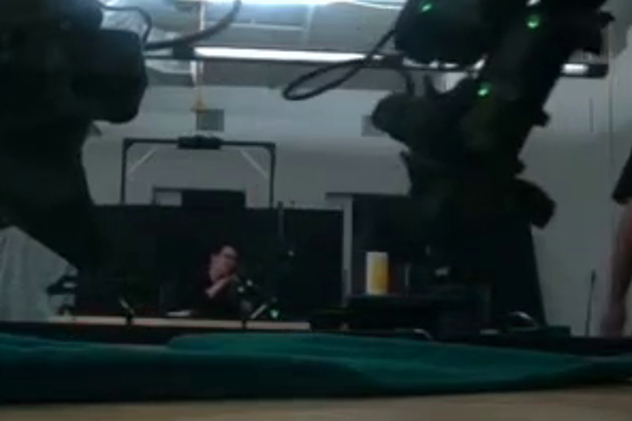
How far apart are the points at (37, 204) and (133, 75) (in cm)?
9.5
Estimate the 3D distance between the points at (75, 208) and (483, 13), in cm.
36.8
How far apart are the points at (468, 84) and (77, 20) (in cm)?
34.2
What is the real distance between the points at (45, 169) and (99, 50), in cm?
6.6
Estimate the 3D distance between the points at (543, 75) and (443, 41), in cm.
8.3
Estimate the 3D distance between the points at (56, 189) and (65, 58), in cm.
7.2
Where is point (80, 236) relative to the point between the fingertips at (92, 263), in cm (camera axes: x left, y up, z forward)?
0.5, 1.4, -0.5
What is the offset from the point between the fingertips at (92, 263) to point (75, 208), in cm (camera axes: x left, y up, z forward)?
0.8, 2.8, -0.3
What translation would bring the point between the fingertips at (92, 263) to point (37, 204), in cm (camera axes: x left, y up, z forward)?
2.4, 2.9, -1.2
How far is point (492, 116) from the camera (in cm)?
51.5
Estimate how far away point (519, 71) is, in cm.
51.2
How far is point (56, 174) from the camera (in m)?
0.348
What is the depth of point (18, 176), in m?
0.334
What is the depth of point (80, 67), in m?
0.371
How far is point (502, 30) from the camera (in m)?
0.529
